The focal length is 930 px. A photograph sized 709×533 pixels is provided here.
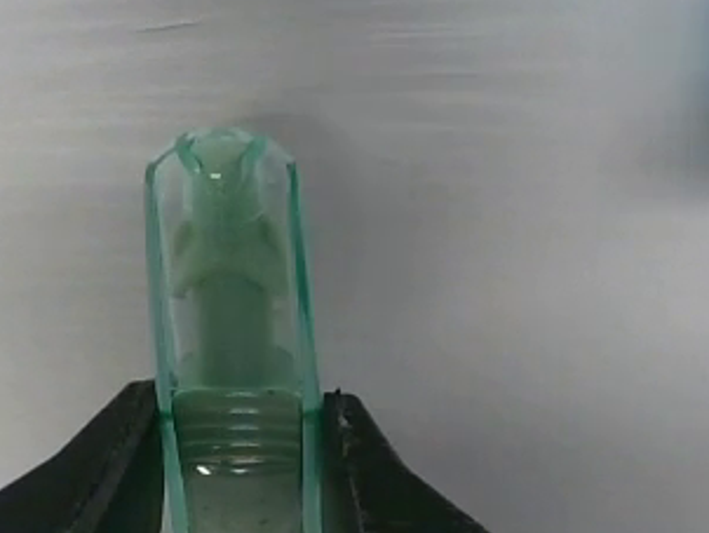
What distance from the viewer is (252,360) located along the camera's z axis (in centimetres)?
12.9

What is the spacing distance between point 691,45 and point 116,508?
116 millimetres

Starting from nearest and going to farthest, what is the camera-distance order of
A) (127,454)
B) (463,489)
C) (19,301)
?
(127,454) → (19,301) → (463,489)

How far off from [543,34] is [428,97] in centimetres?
2.0

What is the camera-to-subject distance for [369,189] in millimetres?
160

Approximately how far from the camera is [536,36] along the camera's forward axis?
0.495ft

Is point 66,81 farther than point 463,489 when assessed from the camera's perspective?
No

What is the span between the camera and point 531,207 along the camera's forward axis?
0.164m

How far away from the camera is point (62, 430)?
0.178 m

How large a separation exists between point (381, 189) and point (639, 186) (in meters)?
0.045

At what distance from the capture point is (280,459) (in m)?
0.137

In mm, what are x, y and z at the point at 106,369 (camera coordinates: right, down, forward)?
(-47, 20, 172)

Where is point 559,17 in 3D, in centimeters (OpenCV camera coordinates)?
(3.2, -3.9, 15.0)

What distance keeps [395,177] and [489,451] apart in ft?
0.207

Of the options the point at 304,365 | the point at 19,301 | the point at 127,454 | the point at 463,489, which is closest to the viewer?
the point at 127,454

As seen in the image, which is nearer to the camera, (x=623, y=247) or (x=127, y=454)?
(x=127, y=454)

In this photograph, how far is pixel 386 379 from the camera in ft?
0.583

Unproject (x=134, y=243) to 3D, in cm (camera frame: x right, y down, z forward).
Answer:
(-3.9, -0.4, 16.1)

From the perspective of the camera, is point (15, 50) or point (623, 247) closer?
point (15, 50)

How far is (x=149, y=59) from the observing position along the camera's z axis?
0.147 meters

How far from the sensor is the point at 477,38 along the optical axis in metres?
0.150

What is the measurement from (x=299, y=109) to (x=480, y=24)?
1.24 inches

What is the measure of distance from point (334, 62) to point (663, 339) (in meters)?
0.082
